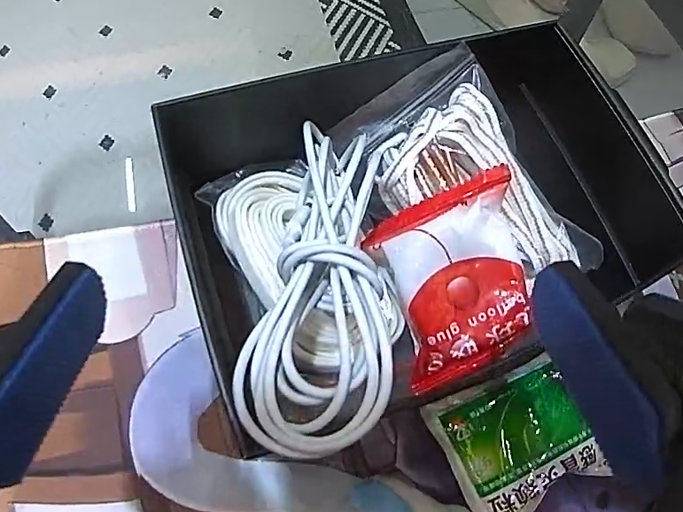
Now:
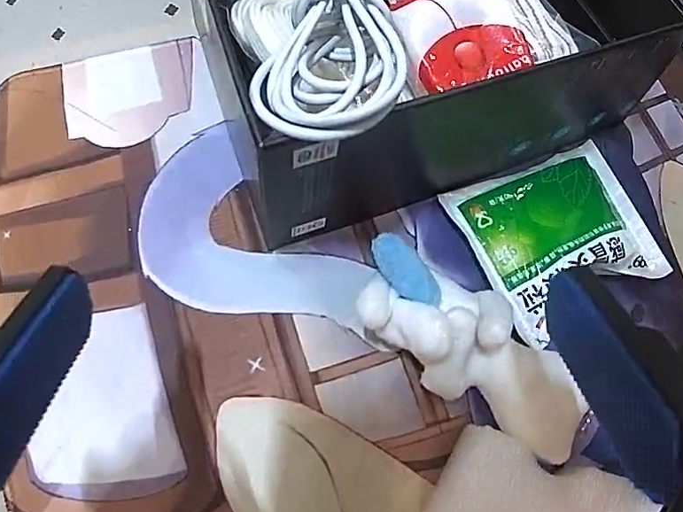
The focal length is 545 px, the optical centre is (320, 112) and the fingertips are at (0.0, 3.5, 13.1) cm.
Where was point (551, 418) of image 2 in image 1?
out of view
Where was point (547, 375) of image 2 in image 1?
out of view
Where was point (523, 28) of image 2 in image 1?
[520, 253]
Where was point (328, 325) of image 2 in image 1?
out of view
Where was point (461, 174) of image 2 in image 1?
[443, 390]
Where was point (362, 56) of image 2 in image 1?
[348, 349]
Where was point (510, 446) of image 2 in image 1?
out of view
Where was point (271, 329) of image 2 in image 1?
out of view
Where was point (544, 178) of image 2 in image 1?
[525, 385]
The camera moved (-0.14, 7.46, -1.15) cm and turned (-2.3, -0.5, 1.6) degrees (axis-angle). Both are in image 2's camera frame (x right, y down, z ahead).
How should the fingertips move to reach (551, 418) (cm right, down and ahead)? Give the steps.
In image 1: out of view, so can't triangulate
Depth ≈ 14.3 cm
Right of the camera ≈ 7.4 cm
Down from the camera ≈ 9.8 cm
From the fingertips = (right, down, depth) - fingertips = (7.4, 9.8, 14.3) - (0.0, 3.5, 13.1) = (7.4, 6.3, 1.2) cm
Would the fingertips close on that exact spot? no
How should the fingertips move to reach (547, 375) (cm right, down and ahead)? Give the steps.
In image 1: out of view, so can't triangulate
Depth ≈ 15.2 cm
Right of the camera ≈ 7.4 cm
Down from the camera ≈ 8.6 cm
From the fingertips = (right, down, depth) - fingertips = (7.4, 8.6, 15.2) - (0.0, 3.5, 13.1) = (7.4, 5.1, 2.1) cm
Would the fingertips close on that exact spot? no
